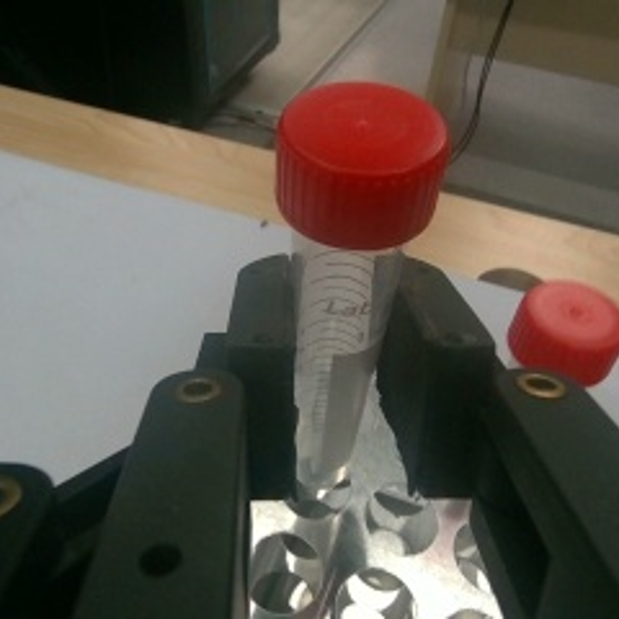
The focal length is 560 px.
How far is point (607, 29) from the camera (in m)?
1.175
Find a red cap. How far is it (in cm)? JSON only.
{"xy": [362, 135], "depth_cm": 5.7}
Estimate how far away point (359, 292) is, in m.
0.073
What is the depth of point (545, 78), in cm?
202.6
